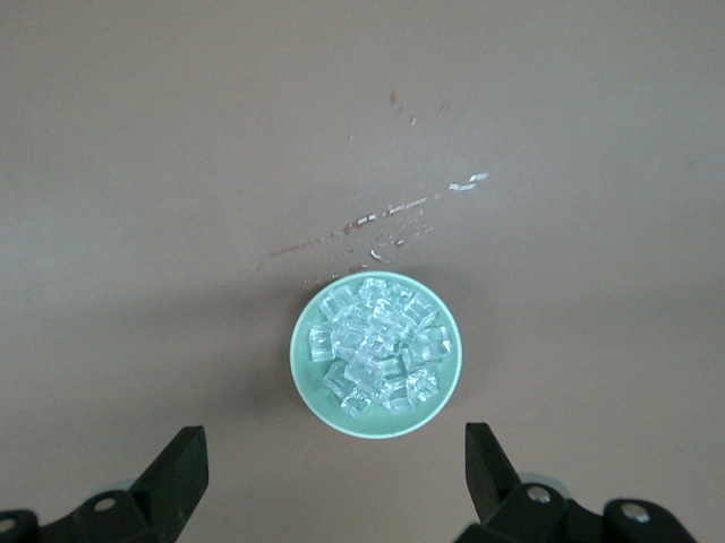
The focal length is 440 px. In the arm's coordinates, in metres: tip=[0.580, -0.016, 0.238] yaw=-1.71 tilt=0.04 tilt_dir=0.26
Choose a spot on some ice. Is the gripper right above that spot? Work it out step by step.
Ice: at (321, 334)
Going straight down, the gripper lands at: (353, 329)
Offset right in the image: about -0.026 m
Offset up in the image: about -0.003 m
Image right, in the arm's axes = (cos(yaw), sin(yaw)) = (cos(-1.71), sin(-1.71)) = (-0.139, -0.990)
Image up, in the arm's axes = (-sin(yaw), cos(yaw)) = (0.990, -0.139)
Move = offset right * image right + offset up * image up = -0.026 * (-0.139, -0.990) + (-0.003) * (0.990, -0.139) = (0.001, 0.026) m
Target = tip + move = (0.580, -0.016) + (0.001, 0.026) = (0.581, 0.010) m
Length of the move = sqrt(0.001^2 + 0.026^2) = 0.026 m
Lined up (within 0.02 m)? 0.026 >= 0.02, so no
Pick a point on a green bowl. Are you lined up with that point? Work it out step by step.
Green bowl: at (376, 423)
Going straight down, the gripper lands at: (353, 329)
Offset right in the image: about 0.018 m
Offset up in the image: about -0.078 m
Image right, in the arm's axes = (cos(yaw), sin(yaw)) = (cos(-1.71), sin(-1.71)) = (-0.139, -0.990)
Image up, in the arm's axes = (-sin(yaw), cos(yaw)) = (0.990, -0.139)
Move = offset right * image right + offset up * image up = 0.018 * (-0.139, -0.990) + (-0.078) * (0.990, -0.139) = (-0.080, -0.007) m
Target = tip + move = (0.580, -0.016) + (-0.080, -0.007) = (0.500, -0.023) m
Length of the move = sqrt((-0.080)^2 + (-0.007)^2) = 0.080 m
Lined up (within 0.02 m)? 0.080 >= 0.02, so no
